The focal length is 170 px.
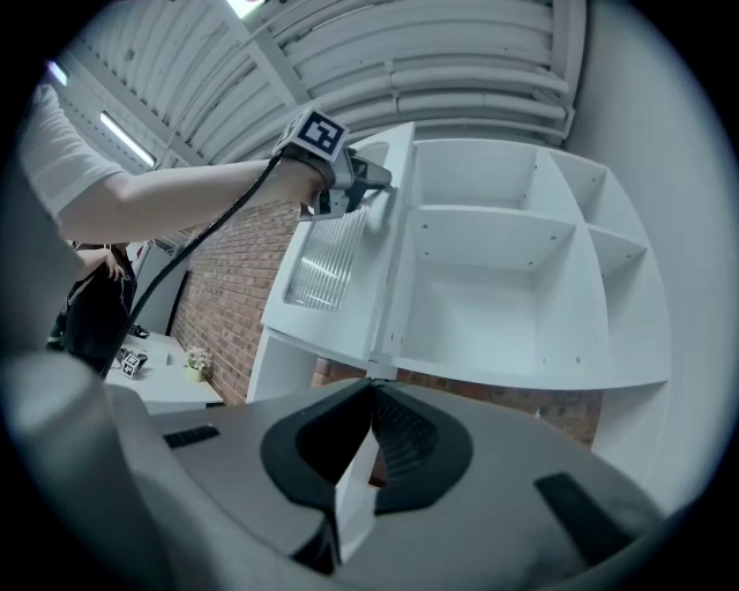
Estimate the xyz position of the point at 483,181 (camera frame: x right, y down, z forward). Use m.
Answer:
(0.411, -0.405, 0.506)

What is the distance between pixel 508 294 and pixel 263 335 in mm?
687

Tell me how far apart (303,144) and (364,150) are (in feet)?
1.42

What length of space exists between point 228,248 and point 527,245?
6.080 feet

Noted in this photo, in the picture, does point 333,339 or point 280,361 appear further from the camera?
point 280,361

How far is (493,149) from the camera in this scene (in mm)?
382

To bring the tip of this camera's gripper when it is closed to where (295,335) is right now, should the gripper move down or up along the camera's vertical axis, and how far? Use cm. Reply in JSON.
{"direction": "down", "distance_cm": 3.4}

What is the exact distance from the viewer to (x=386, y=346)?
0.32 meters

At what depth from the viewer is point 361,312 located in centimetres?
28.5

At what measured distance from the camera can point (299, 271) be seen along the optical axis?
0.40 metres

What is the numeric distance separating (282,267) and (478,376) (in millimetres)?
469

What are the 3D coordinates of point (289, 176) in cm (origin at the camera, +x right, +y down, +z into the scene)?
(-11.4, -16.4, 20.4)

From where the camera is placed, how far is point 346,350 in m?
0.28

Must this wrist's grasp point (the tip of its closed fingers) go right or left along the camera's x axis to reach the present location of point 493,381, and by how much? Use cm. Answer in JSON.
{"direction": "right", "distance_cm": 18.9}

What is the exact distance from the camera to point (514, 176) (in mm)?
428

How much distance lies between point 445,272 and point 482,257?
123 mm

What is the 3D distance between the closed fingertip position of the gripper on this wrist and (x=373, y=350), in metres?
0.17

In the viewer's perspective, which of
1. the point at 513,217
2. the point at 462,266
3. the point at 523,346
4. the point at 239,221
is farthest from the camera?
the point at 239,221

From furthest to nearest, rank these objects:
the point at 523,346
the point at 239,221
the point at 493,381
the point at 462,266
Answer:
1. the point at 239,221
2. the point at 462,266
3. the point at 523,346
4. the point at 493,381

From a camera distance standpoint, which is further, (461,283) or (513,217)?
(461,283)

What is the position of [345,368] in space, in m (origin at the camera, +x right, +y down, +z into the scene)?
(-0.089, 0.276, 0.598)

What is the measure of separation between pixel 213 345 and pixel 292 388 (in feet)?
3.05

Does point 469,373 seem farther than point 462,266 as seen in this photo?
No

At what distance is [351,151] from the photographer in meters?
0.21

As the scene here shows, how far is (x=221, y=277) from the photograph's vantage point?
3.637 feet

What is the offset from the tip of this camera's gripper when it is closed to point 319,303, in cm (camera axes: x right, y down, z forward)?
(-9.6, -3.2, 23.5)

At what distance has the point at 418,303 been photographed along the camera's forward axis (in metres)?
0.53
